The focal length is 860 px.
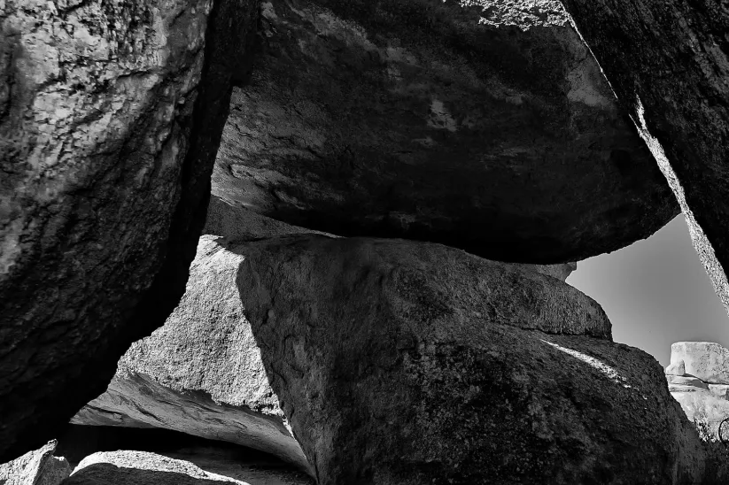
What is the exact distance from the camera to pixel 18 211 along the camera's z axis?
137 centimetres

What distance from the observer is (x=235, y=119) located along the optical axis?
2.50 meters

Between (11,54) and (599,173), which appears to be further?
(599,173)

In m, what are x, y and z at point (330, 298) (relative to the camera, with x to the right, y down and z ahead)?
(-0.10, 0.16, 2.51)

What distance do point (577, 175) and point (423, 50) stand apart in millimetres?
633

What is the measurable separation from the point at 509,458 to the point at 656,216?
108cm

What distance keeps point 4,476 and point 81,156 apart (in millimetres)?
2353

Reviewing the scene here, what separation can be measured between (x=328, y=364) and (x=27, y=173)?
3.91 feet

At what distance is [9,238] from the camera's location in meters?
1.37

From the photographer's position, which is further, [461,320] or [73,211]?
[461,320]

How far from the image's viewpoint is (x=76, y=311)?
61.0 inches

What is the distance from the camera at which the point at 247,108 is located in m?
2.44

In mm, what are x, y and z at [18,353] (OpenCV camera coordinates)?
(-589, 190, 1493)

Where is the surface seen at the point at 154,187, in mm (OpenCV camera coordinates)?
(-382, -101, 1596)

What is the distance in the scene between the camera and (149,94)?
1.51 meters

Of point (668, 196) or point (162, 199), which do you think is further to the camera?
point (668, 196)

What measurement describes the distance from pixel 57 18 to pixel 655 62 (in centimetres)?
108

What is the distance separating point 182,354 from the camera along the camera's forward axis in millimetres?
2815

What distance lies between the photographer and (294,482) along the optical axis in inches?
122

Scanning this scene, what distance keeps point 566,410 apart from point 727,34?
1.13 m

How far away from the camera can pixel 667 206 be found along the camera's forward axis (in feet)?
8.92

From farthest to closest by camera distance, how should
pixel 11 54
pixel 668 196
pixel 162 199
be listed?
pixel 668 196 > pixel 162 199 > pixel 11 54

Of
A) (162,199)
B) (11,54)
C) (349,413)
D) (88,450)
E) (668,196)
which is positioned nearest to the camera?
(11,54)
